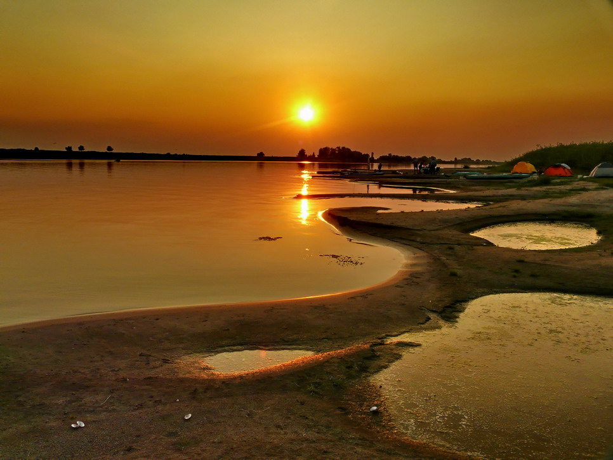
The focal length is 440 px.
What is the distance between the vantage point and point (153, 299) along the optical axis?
1212 centimetres

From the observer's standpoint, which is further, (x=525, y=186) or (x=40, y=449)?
(x=525, y=186)

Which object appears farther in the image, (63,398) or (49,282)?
(49,282)

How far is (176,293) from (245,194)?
3855 centimetres

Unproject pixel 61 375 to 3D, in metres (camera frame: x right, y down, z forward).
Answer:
(-3.76, 2.24, 6.78)

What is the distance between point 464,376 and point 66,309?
30.8 feet

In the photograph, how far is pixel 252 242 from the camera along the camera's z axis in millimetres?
21312

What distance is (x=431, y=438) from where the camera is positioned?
5.40 m

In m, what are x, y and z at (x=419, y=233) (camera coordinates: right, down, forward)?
(5.33, 0.15, 20.94)

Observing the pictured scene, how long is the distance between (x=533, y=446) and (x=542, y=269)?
9.99m

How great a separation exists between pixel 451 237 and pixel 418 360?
518 inches

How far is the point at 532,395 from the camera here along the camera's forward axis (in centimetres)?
658

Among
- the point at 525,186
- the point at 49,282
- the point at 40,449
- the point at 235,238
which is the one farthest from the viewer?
the point at 525,186

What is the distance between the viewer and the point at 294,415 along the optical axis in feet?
19.0

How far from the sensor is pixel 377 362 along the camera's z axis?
24.5 feet

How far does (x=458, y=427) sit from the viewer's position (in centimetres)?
564

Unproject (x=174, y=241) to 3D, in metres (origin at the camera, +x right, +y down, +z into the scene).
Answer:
(-6.33, 0.55, 21.19)

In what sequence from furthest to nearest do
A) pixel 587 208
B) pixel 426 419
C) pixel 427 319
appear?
pixel 587 208
pixel 427 319
pixel 426 419

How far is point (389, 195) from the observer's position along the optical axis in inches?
1791

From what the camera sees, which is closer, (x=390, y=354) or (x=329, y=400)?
(x=329, y=400)

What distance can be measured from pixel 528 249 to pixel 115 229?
2071 centimetres

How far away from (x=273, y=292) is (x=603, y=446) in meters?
8.96

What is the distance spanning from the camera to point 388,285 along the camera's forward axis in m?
12.7
